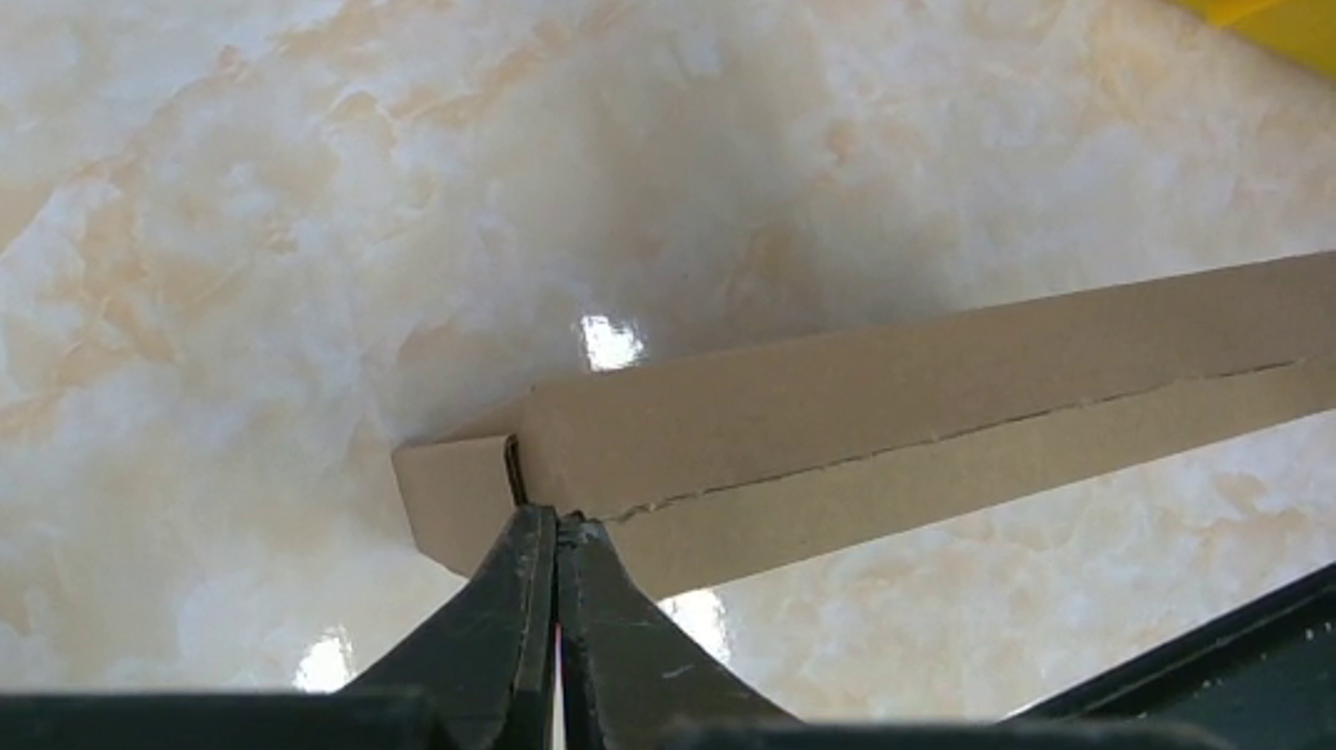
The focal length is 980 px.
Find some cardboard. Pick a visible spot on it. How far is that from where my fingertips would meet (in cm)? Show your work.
Where the fingertips would meet: pixel (557, 530), depth ≈ 14.9 cm
Cardboard: pixel (734, 464), depth ≈ 15.2 cm
Forward = object depth − fingertip depth = 15.2 − 14.9 = 0.3 cm
Right of the fingertips ≈ 2.8 cm
Down from the fingertips ≈ -1.0 cm
Distance = √(forward² + right² + down²) = √(0.3² + 2.8² + (-1.0)²) = 3.0 cm
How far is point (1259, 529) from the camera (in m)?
0.375
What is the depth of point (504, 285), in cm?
28.9
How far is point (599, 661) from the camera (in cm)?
8.6
